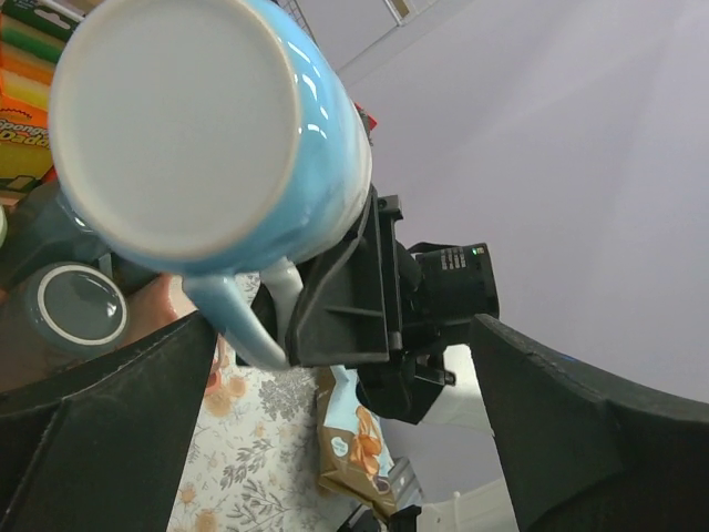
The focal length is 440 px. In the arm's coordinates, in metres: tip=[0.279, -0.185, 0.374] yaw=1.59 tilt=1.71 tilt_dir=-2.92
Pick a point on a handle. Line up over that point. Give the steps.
Handle: at (217, 296)
Going straight down, the gripper lands at: (292, 348)
Offset right in the image ≈ -0.038 m
Offset up in the image ≈ -0.012 m (measured parallel to the ground, though from here the point appears above the landing spot)
Image right, in the arm's axes = (cos(yaw), sin(yaw)) = (cos(1.59), sin(1.59)) = (-0.019, 1.000)
Image up, in the arm's axes = (-sin(yaw), cos(yaw)) = (-1.000, -0.019)
Move = offset right × image right + offset up × image up = -0.038 × (-0.019, 1.000) + (-0.012) × (-1.000, -0.019) = (0.013, -0.038) m
Target = tip + move = (0.279, -0.185) + (0.013, -0.038) = (0.292, -0.223) m
Length of the move = √(0.013² + (-0.038)²) = 0.040 m
Lined up before moving (within 0.02 m)? 0.040 ≥ 0.02, so no
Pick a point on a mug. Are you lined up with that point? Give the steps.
Mug: at (211, 146)
Going straight down, the gripper lands at: (292, 348)
Offset right in the image ≈ -0.070 m
Offset up in the image ≈ -0.001 m
Image right, in the arm's axes = (cos(yaw), sin(yaw)) = (cos(1.59), sin(1.59)) = (-0.019, 1.000)
Image up, in the arm's axes = (-sin(yaw), cos(yaw)) = (-1.000, -0.019)
Move = offset right × image right + offset up × image up = -0.070 × (-0.019, 1.000) + (-0.001) × (-1.000, -0.019) = (0.002, -0.070) m
Target = tip + move = (0.279, -0.185) + (0.002, -0.070) = (0.281, -0.255) m
Length of the move = √(0.002² + (-0.070)²) = 0.070 m
Lined up (within 0.02 m)? 0.070 ≥ 0.02, so no
